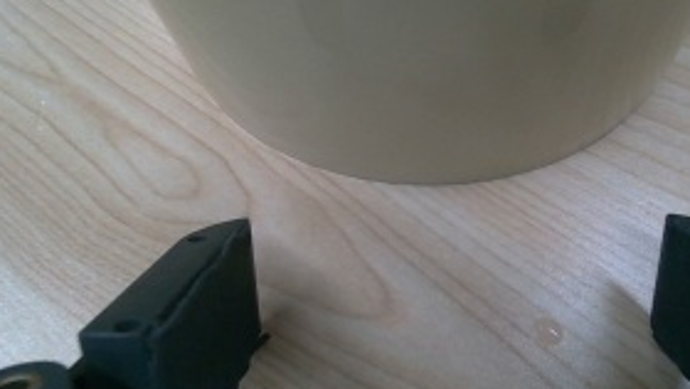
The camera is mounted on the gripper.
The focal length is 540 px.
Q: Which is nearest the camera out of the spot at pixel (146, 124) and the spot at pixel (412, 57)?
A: The spot at pixel (412, 57).
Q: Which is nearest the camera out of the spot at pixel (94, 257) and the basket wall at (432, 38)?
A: The basket wall at (432, 38).
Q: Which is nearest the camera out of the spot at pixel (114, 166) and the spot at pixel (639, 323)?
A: The spot at pixel (639, 323).
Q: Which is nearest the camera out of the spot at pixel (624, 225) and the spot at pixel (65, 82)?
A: The spot at pixel (624, 225).
